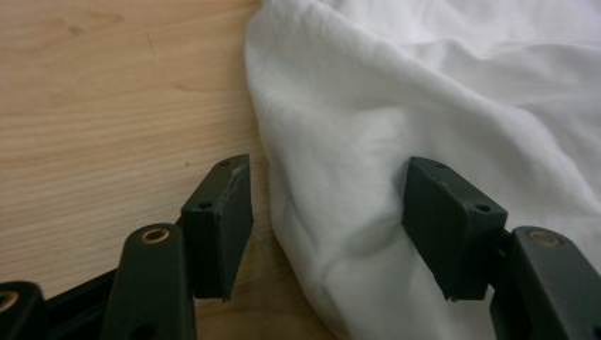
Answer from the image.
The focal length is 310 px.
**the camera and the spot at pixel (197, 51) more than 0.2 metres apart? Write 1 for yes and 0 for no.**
0

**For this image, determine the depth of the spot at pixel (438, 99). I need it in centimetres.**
12.1 centimetres

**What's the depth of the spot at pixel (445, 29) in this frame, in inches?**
6.8 inches

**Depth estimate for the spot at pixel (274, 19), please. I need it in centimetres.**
14.3 centimetres

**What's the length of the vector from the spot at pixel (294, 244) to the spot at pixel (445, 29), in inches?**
6.0 inches

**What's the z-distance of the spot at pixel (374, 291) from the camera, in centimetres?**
9.3 centimetres

